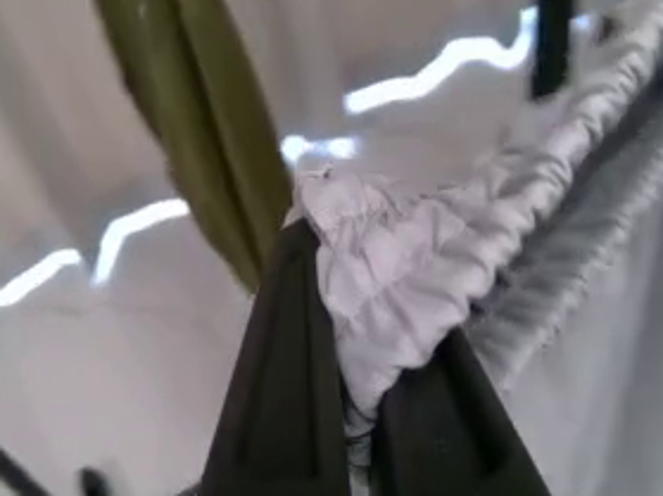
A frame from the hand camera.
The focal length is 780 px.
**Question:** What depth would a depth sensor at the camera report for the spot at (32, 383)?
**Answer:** Approx. 4.4 feet

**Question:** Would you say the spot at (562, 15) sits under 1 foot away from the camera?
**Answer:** No

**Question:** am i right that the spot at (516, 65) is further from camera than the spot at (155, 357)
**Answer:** Yes

